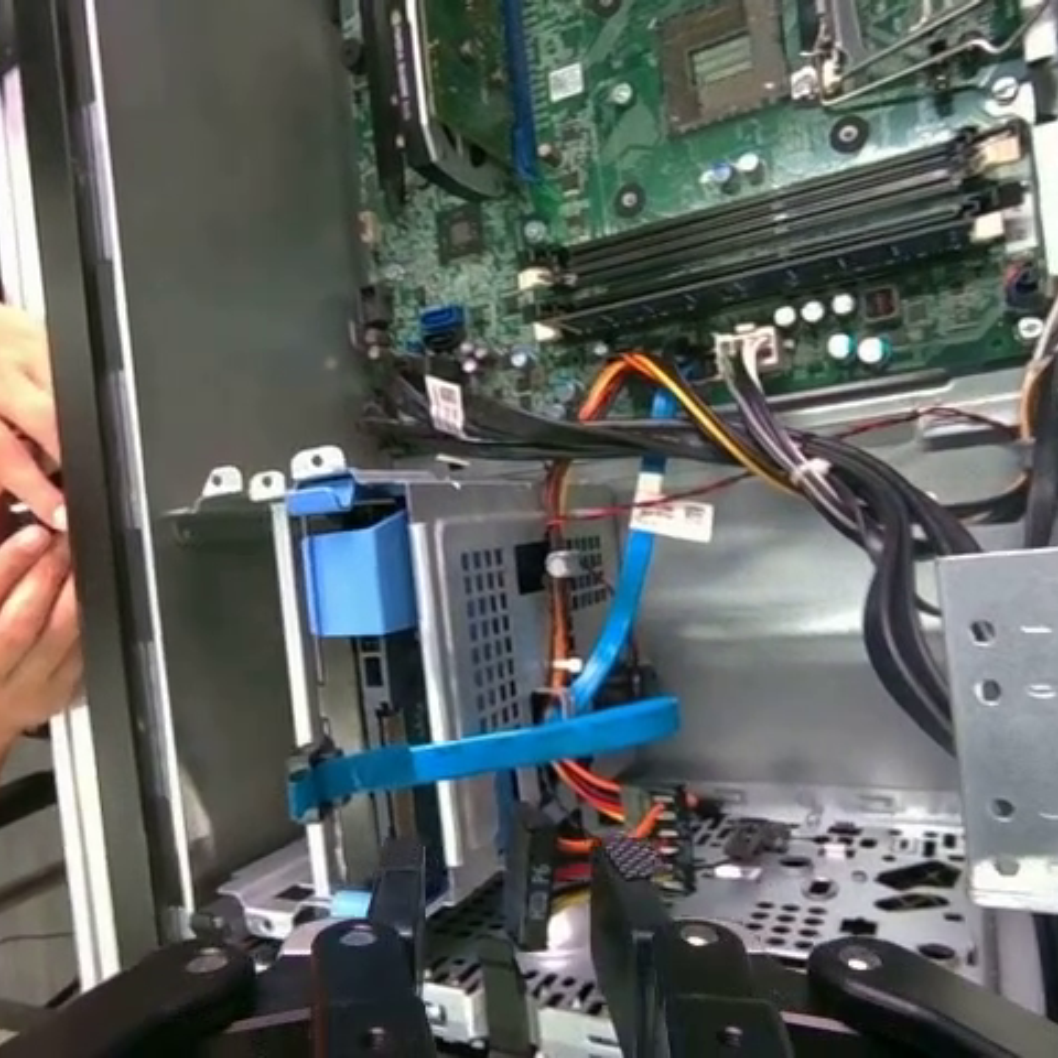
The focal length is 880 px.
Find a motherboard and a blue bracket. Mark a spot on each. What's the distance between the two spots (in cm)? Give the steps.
Motherboard: pixel (785, 181), depth: about 29.4 cm
Blue bracket: pixel (325, 781), depth: about 17.0 cm
Gap across the image: about 21.7 cm
Depth gap = 29.4 - 17.0 = 12.4 cm
Total distance = sqrt(gap across the image^2 + depth gap^2) = sqrt(21.7^2 + 12.4^2) = 25.0 cm
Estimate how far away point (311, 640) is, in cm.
23.5
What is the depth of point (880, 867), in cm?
26.5
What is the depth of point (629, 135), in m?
0.320
